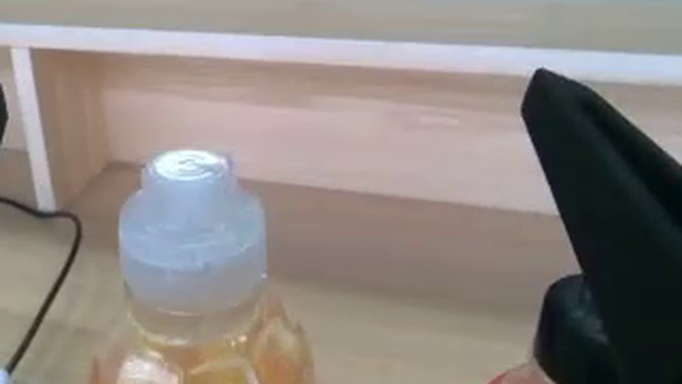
Which one is more in the foreground, the orange bottle at pixel column 190, row 338 or the spot at column 277, row 130? Reply in plain English.
Answer:
That's the orange bottle at pixel column 190, row 338.
What's nearer the camera in this picture, the spot at column 372, row 192 or the spot at column 338, row 11? Reply in plain English.
Answer:
the spot at column 338, row 11
From where this photo was taken, how far away is the spot at column 657, row 83 in centimetres? No need to be exact. Reply in plain English.
Answer:
Around 41 cm.
Where along the depth axis is the spot at column 487, row 43, counting from the camera in centimetres? No need to be exact. Reply in plain English.
Answer:
It's 43 cm away.
From the viewpoint of this shot, is the spot at column 98, row 192 under 100 cm away?
Answer:
Yes.
